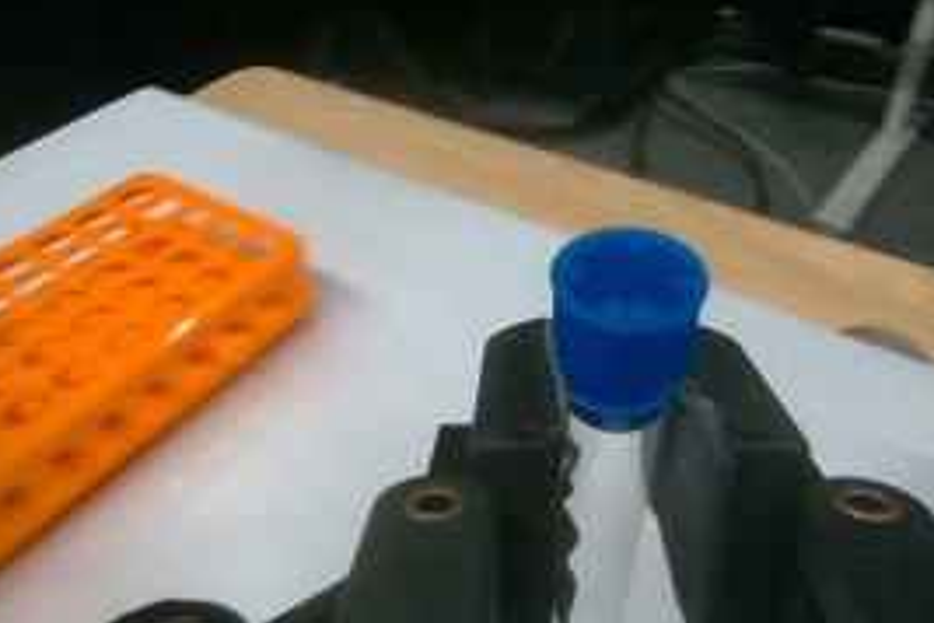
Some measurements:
Is the blue cap at <631, 281> wider than what fits between fingers that open to 3 centimeters?
Answer:
No.
Is it left or right that the blue cap at <631, 281> needs to move in order to be horizontally centred in the image?
Answer:
Left.
